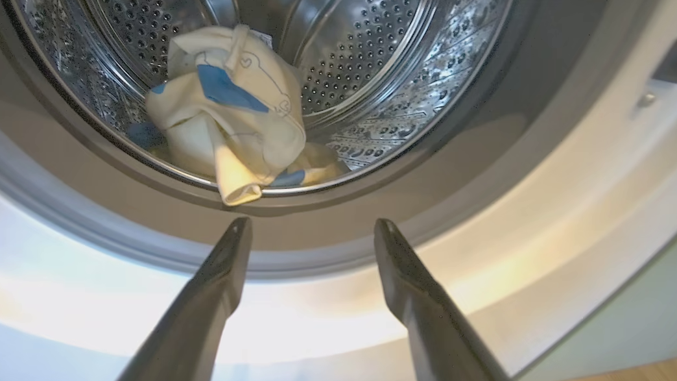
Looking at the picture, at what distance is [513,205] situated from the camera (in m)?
0.213

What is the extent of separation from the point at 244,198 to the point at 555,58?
0.695 ft

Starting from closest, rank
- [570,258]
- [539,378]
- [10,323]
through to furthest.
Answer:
[10,323]
[570,258]
[539,378]

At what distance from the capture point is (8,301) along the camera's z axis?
0.551ft

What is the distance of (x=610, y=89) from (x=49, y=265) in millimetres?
324

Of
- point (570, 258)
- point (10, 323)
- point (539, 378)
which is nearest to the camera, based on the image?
point (10, 323)

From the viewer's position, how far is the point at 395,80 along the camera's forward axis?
46.8cm

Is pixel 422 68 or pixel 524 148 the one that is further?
pixel 422 68

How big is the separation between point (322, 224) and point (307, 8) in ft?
1.071

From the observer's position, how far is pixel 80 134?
6.97 inches

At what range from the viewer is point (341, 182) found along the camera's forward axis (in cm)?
26.9

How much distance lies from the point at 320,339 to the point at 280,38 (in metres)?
0.370

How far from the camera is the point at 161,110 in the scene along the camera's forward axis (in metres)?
0.268

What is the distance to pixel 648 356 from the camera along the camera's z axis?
0.451 metres

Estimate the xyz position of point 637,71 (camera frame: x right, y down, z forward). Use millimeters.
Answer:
(154, -61, 166)

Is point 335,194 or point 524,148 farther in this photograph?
point 335,194

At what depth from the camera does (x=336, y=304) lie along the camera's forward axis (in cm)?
24.5

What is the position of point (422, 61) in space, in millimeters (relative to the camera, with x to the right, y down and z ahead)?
(116, -178, 443)

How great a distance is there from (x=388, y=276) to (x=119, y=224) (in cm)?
15.3

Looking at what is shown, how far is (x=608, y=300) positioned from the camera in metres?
0.296

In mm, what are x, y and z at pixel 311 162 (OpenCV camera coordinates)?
(-26, -26, 301)

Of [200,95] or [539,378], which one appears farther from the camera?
[539,378]

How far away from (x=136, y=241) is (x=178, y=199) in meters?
0.045
